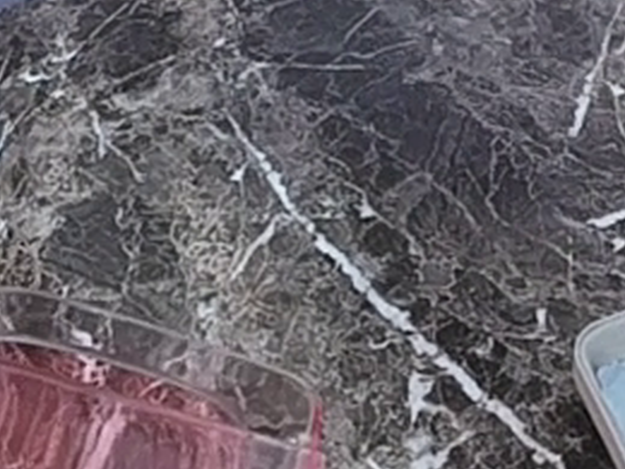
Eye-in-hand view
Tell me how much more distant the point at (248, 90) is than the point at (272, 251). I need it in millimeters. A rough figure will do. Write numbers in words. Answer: Eighty-seven millimetres.
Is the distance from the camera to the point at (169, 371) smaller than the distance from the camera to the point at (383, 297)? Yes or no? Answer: Yes.
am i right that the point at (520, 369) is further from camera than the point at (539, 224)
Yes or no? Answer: No.
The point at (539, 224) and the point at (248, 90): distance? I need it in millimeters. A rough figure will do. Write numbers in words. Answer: One hundred eighty-three millimetres.
